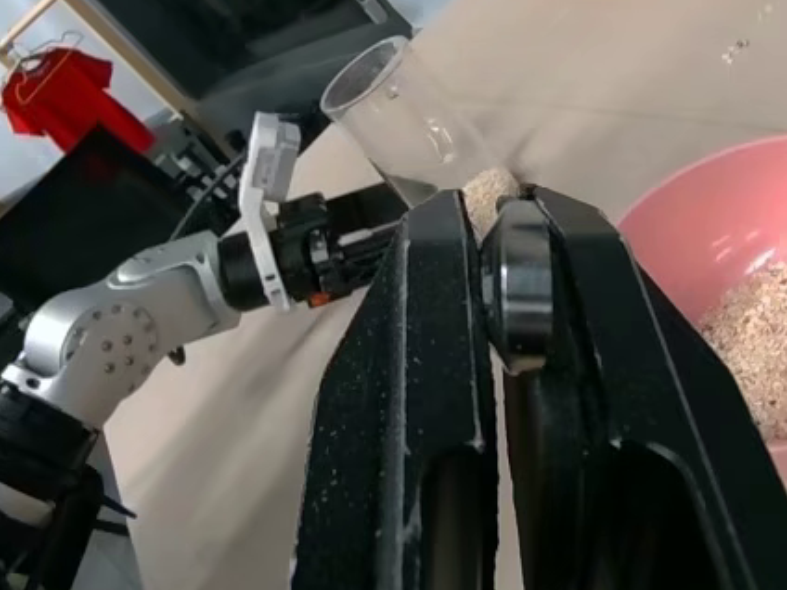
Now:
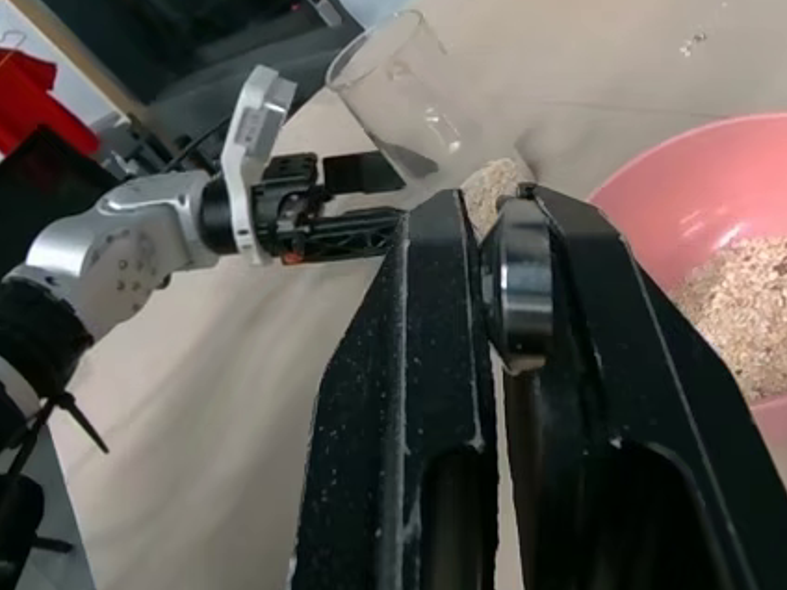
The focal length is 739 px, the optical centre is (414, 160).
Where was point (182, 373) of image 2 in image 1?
[226, 377]
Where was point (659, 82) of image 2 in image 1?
[699, 91]
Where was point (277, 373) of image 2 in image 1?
[316, 381]
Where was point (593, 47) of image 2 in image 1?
[632, 53]
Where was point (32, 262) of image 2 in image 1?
moved
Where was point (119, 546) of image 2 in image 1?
[166, 546]
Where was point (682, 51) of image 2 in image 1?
[723, 58]
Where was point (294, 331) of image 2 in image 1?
[333, 338]
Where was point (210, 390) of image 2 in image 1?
[252, 395]
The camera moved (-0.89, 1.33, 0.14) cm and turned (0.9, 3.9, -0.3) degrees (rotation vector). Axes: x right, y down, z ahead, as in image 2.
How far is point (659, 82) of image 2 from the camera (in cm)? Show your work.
Match in image 1: (699, 91)
Lens distortion: small
Corrected for the turn = (699, 91) rotated by (-0.9, -3.9, 0.3) degrees = (643, 105)
Shift in y = 105 − 82 = 23 px
Pixels from centre = 105 − 160 = -55 px
Depth = (focal length × move down − pixels from centre × move ahead) / shift = (739 × 1.33 − (-55) × 0.14) / 23 = (982.87 − (-7.7)) / 23 = 990.57 / 23 = 43.1 cm
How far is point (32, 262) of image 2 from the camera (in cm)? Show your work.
Match in image 1: it moved, so can't triangulate
Depth by eye ≈ 40.9 cm
